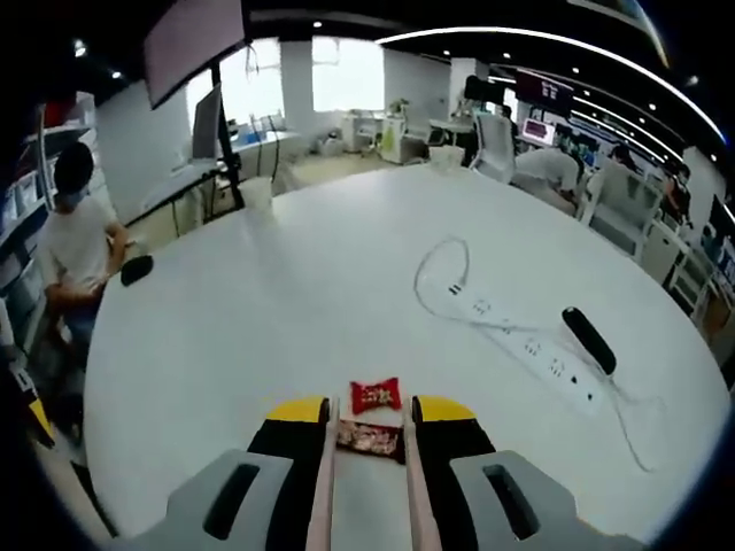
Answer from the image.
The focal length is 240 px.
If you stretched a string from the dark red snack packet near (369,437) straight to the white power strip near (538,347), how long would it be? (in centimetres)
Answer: Around 21.7 cm.
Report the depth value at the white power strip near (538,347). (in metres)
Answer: It's about 0.234 m away.
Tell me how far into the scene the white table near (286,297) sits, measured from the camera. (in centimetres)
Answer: Roughly 29.9 cm.
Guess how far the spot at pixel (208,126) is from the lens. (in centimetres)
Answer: The depth is 46.4 cm.
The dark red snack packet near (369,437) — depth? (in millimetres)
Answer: Depth: 165 mm.
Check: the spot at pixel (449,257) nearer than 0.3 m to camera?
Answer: No.
